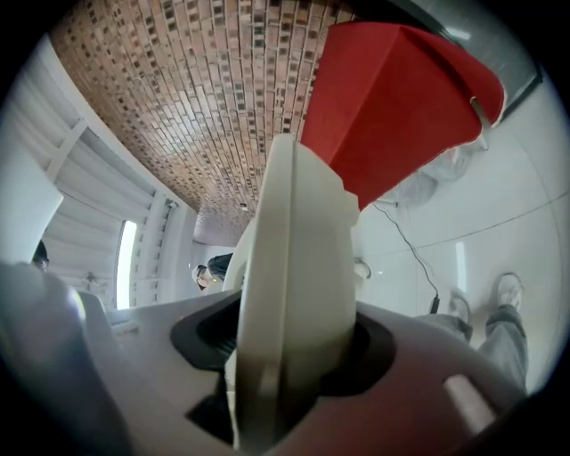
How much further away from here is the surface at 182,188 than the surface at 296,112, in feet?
3.1 feet
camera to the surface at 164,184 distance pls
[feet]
5.0 feet
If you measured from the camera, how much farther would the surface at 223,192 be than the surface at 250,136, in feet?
2.7 feet
